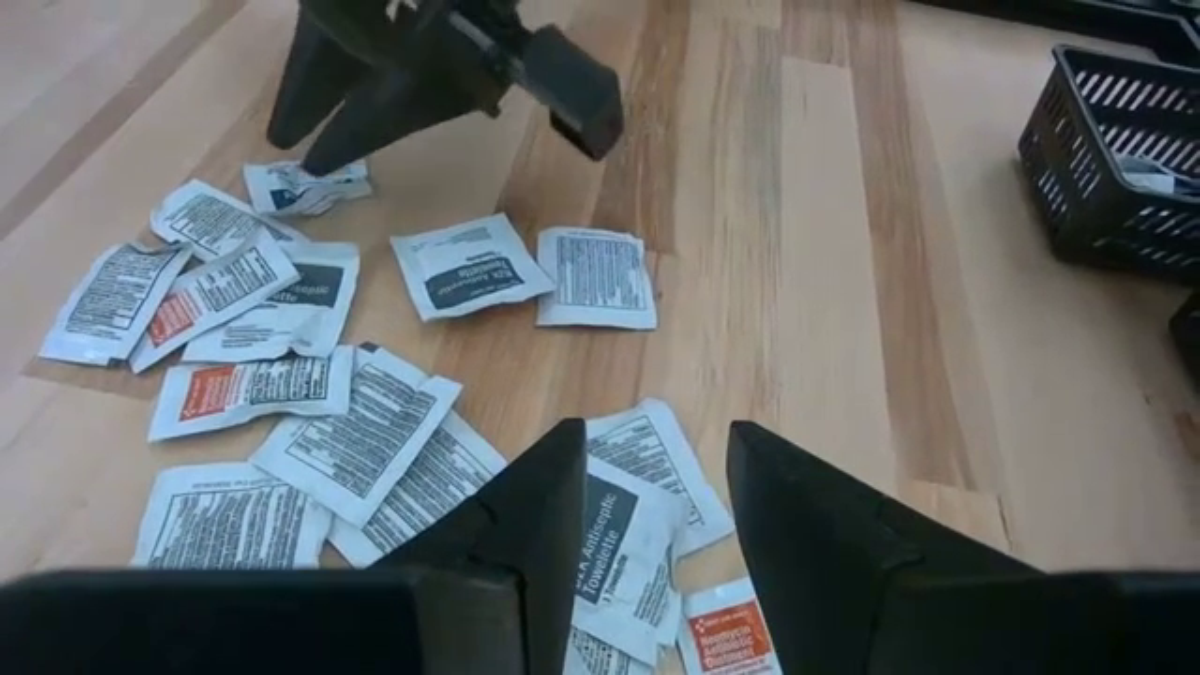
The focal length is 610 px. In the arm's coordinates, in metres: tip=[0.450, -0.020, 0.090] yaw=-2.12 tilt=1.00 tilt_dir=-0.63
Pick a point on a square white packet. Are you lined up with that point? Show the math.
Square white packet: pixel (589, 259)
Where the gripper would land if lowered straight down: (599, 578)
Offset right in the picture ≈ -0.005 m
Offset up in the picture ≈ 0.132 m
Picture right, in the arm's axes = (cos(yaw), sin(yaw)) = (cos(-2.12), sin(-2.12)) = (-0.522, -0.853)
Picture up, in the arm's axes = (-sin(yaw), cos(yaw)) = (0.853, -0.522)
Move = offset right * picture right + offset up * picture up = -0.005 * (-0.522, -0.853) + 0.132 * (0.853, -0.522) = (0.115, -0.065) m
Target = tip + move = (0.450, -0.020) + (0.115, -0.065) = (0.565, -0.085) m
Distance to move = sqrt(0.115^2 + (-0.065)^2) = 0.132 m
Lined up (within 0.02 m)? 0.132 >= 0.02, so no
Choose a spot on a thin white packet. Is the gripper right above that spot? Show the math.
Thin white packet: pixel (214, 396)
Where the gripper would land if lowered straight down: (599, 578)
Offset right in the picture ≈ -0.130 m
Offset up in the picture ≈ 0.054 m
Picture right, in the arm's axes = (cos(yaw), sin(yaw)) = (cos(-2.12), sin(-2.12)) = (-0.522, -0.853)
Picture up, in the arm's axes = (-sin(yaw), cos(yaw)) = (0.853, -0.522)
Move = offset right * picture right + offset up * picture up = -0.130 * (-0.522, -0.853) + 0.054 * (0.853, -0.522) = (0.114, 0.083) m
Target = tip + move = (0.450, -0.020) + (0.114, 0.083) = (0.564, 0.063) m
Distance to move = sqrt(0.114^2 + 0.083^2) = 0.141 m
Lined up (within 0.02 m)? 0.141 >= 0.02, so no
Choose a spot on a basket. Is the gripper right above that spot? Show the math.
Basket: pixel (1118, 104)
Where the gripper would land if lowered straight down: (599, 578)
Offset right in the picture ≈ 0.272 m
Offset up in the picture ≈ 0.241 m
Picture right, in the arm's axes = (cos(yaw), sin(yaw)) = (cos(-2.12), sin(-2.12)) = (-0.522, -0.853)
Picture up, in the arm's axes = (-sin(yaw), cos(yaw)) = (0.853, -0.522)
Move = offset right * picture right + offset up * picture up = 0.272 * (-0.522, -0.853) + 0.241 * (0.853, -0.522) = (0.064, -0.358) m
Target = tip + move = (0.450, -0.020) + (0.064, -0.358) = (0.514, -0.378) m
Distance to move = sqrt(0.064^2 + (-0.358)^2) = 0.364 m
Lined up (within 0.02 m)? 0.364 >= 0.02, so no
